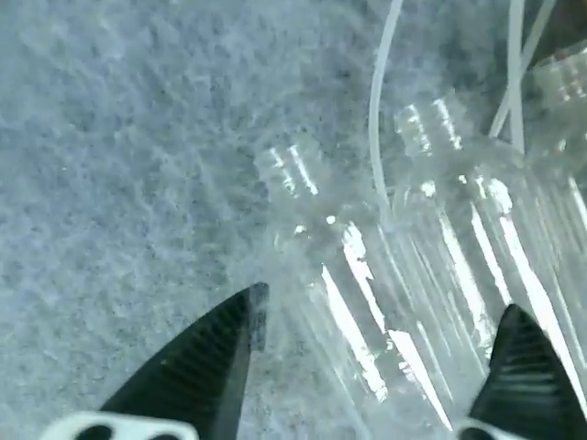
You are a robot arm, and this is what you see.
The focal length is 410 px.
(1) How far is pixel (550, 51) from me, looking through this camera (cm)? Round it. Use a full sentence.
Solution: Along the camera's viewing axis, pixel (550, 51) is 13 cm out.
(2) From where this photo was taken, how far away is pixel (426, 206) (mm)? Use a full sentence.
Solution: Pixel (426, 206) appears at a camera distance of 138 mm.
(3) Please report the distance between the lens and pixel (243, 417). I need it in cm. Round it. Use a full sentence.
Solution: The distance from the camera to pixel (243, 417) is 16 cm.
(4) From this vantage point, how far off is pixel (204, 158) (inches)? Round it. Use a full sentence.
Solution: In camera coordinates, pixel (204, 158) has a depth of 5 in.
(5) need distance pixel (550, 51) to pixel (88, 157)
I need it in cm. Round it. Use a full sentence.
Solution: The real-world distance between pixel (550, 51) and pixel (88, 157) is approximately 15 cm.
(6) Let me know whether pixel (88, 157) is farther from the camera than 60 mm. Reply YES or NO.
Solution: YES.
